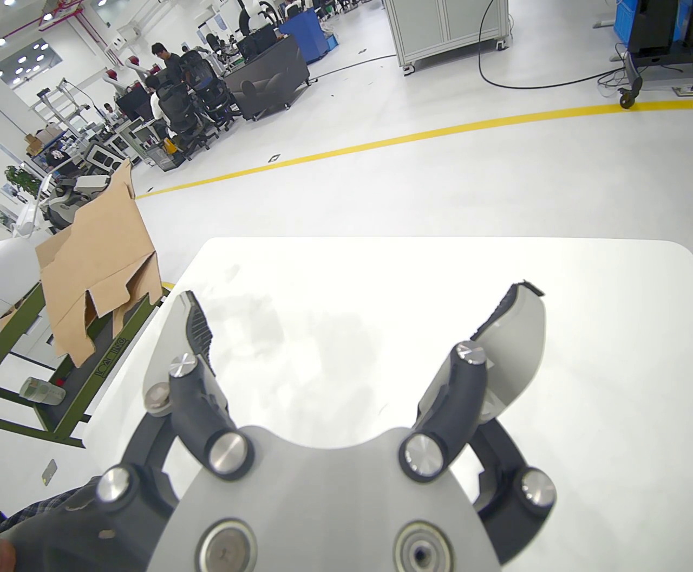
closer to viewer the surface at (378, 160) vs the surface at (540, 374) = the surface at (540, 374)
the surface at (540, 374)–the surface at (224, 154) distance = 3.88 m
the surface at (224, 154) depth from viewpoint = 3.34 m
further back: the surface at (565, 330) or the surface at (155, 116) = the surface at (155, 116)
